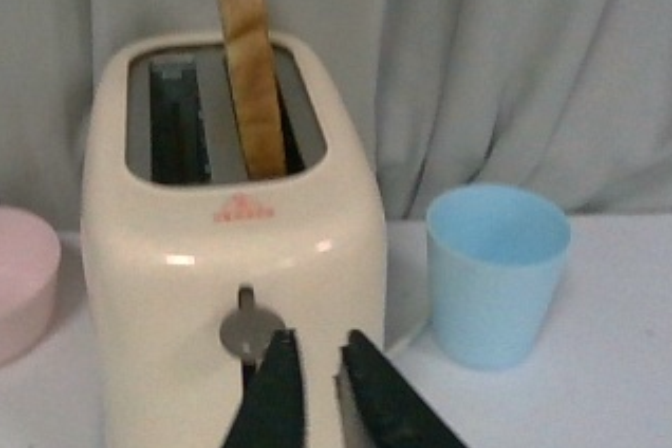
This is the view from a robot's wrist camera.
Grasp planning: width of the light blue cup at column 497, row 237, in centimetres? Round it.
7
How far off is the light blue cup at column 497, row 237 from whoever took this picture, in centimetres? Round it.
48
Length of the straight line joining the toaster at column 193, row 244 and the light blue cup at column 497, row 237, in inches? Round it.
9
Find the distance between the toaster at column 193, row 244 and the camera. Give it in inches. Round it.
13
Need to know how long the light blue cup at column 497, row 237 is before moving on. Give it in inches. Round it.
4
